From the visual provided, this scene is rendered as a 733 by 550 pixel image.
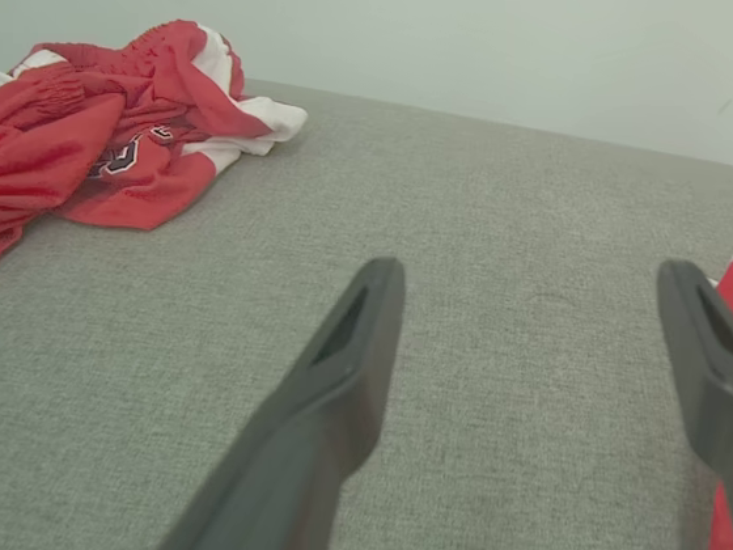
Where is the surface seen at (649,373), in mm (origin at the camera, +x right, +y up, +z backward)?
(118, -42, -249)

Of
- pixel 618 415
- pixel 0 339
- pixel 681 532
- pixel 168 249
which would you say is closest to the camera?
pixel 681 532

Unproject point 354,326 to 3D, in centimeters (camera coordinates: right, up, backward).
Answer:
(-0.1, -0.8, -9.5)

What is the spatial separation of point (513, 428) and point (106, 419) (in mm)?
141

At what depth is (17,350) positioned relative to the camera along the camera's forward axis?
263mm

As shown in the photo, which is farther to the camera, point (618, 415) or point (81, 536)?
point (618, 415)

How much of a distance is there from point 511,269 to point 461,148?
145 millimetres

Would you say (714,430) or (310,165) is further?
(310,165)

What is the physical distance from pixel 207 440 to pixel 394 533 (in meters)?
0.072

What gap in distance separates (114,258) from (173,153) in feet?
0.255

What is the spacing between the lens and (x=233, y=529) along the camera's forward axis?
0.225 feet

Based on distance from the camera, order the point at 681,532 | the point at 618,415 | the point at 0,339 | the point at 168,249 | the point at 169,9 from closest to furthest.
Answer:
the point at 681,532, the point at 618,415, the point at 0,339, the point at 168,249, the point at 169,9

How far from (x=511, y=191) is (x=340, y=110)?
156 millimetres

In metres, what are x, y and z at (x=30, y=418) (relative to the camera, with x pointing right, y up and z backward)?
(-0.111, -0.048, -0.240)

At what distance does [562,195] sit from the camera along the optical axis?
36.6 centimetres

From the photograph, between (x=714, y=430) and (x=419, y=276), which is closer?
(x=714, y=430)

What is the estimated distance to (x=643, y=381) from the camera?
0.246 m

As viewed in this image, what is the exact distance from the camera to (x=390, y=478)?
0.218m

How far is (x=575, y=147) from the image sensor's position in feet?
1.458

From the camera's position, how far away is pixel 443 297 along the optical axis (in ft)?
0.931

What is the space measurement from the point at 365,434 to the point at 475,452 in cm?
14.7

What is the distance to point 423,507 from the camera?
21.0cm

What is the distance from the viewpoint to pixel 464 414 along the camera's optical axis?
0.235 m
